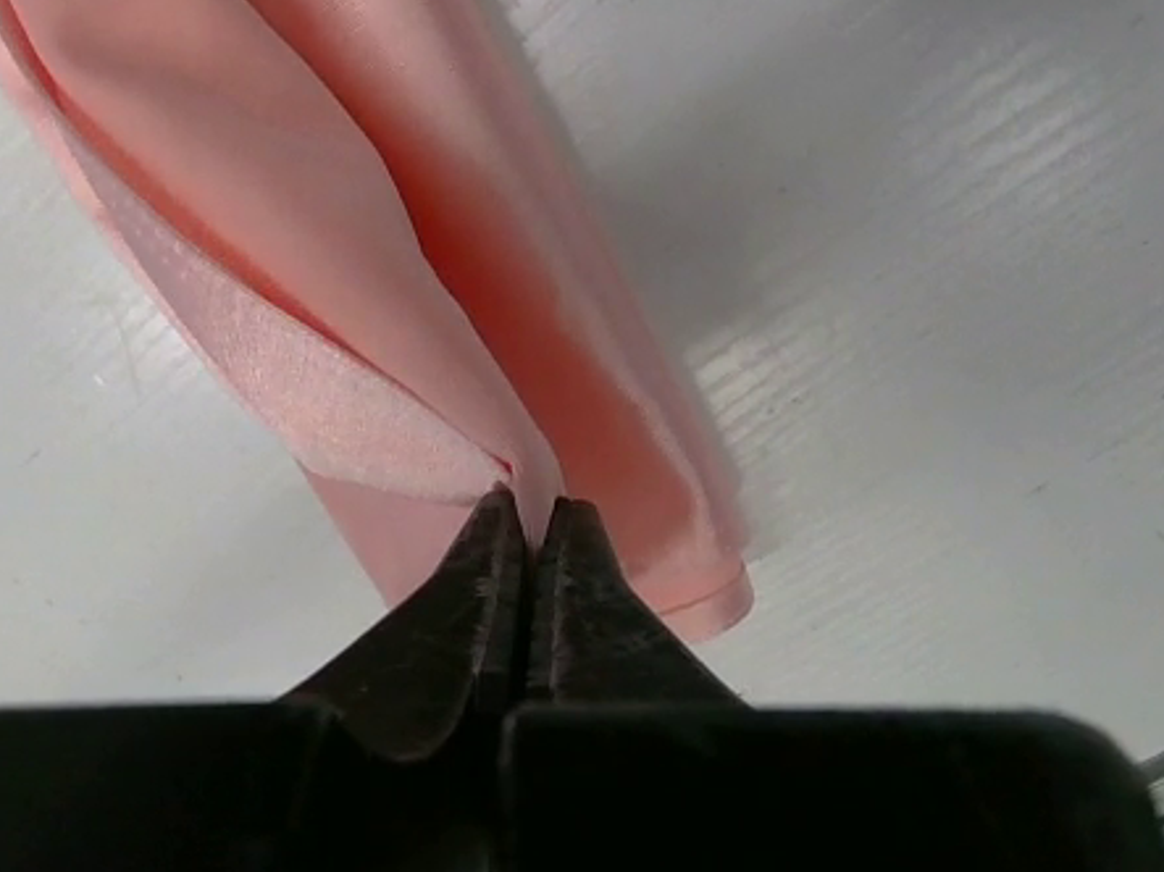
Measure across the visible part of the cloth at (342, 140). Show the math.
True size ≈ 7.7 cm
Edges: (140, 273), (496, 39)
Apparent size = √((496 - 140)² + (273 - 39)²) = 426 px
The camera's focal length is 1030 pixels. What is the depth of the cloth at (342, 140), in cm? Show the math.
Depth = focal length × true size / apparent size = 1030 × 7.7 / 426 = 18.6 cm
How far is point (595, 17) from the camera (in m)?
0.180
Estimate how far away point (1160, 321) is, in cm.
19.3
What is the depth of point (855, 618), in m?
0.223
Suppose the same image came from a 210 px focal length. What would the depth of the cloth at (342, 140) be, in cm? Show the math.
Depth = focal length × true size / apparent size = 210 × 7.7 / 426 = 3.8 cm
